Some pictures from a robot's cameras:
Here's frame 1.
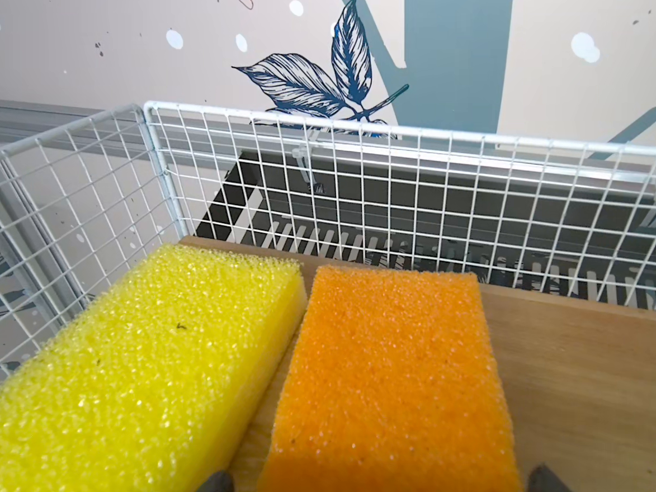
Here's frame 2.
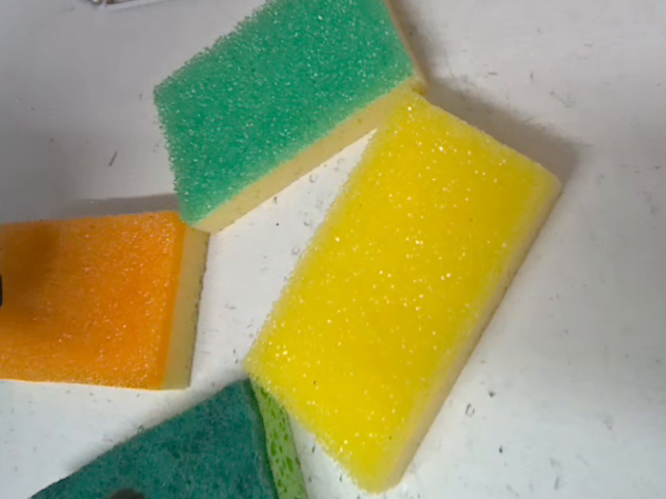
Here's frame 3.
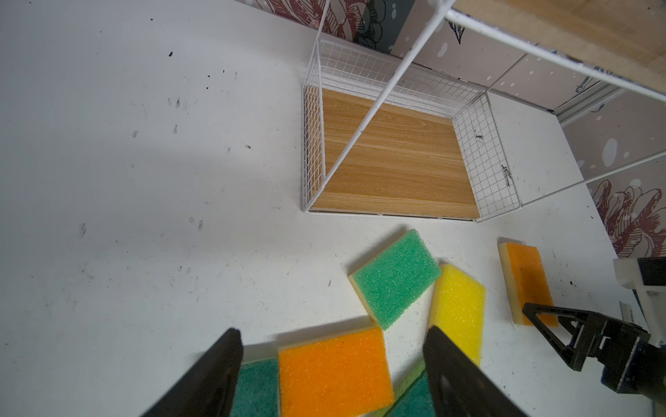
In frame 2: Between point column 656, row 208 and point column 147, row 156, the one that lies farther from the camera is point column 147, row 156.
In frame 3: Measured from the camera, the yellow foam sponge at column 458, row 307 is 31.1 centimeters away.
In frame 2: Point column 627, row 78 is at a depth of 20.9 centimeters.
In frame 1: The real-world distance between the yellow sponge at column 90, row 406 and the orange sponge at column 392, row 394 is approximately 8.7 centimeters.
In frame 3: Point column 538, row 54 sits 11.9 centimeters from the camera.
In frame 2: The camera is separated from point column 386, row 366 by 22.3 centimeters.
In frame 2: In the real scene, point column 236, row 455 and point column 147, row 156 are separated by 15.1 centimeters, point to point.
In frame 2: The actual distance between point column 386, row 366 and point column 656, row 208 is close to 10.3 centimeters.
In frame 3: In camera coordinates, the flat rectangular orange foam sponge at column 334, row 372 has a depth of 23.7 centimeters.
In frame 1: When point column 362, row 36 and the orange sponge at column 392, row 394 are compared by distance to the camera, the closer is the orange sponge at column 392, row 394.
